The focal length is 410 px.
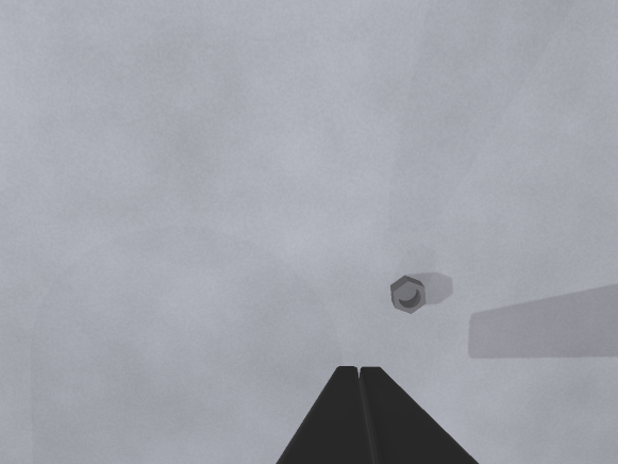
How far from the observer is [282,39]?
0.362ft

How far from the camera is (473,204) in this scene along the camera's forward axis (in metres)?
0.124

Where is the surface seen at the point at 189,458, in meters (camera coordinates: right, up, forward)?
(-0.042, -0.080, 0.147)

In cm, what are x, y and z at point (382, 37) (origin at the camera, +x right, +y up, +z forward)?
(2.0, 5.2, 11.1)

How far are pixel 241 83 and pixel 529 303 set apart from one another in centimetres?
11.2

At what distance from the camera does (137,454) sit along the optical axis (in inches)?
5.77

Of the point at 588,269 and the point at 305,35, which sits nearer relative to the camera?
the point at 305,35

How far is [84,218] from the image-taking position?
0.403 feet

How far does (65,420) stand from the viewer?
14.2cm

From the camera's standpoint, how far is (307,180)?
0.121m

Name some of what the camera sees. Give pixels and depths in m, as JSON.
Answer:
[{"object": "nut", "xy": [413, 301], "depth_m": 0.130}]

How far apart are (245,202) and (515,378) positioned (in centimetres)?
10.8

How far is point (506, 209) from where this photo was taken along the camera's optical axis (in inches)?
4.90

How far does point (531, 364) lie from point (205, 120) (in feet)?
0.429

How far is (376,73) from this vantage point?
11.3 cm
